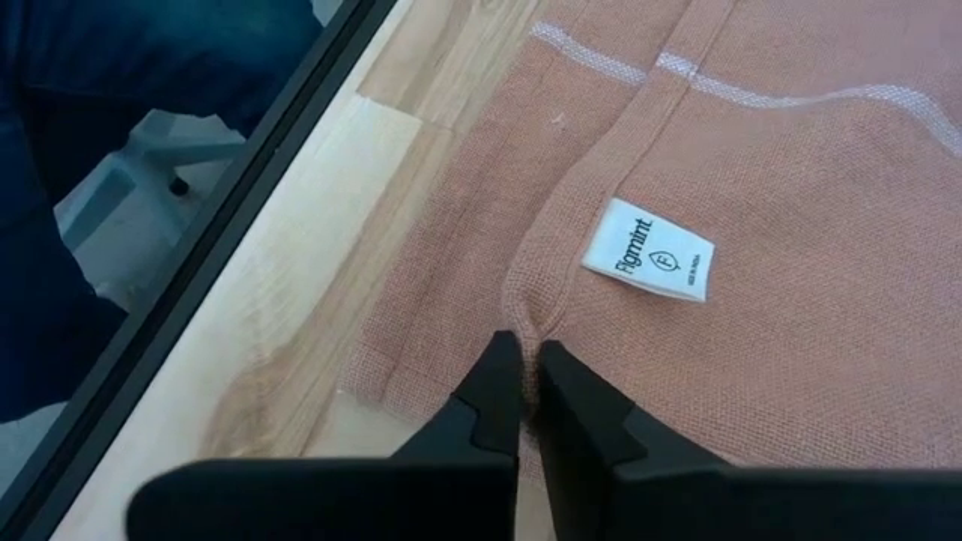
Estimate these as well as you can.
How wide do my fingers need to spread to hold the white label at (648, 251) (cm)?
approximately 3.4 centimetres
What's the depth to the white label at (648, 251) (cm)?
approximately 13.8 centimetres
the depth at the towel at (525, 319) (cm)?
approximately 12.5 centimetres
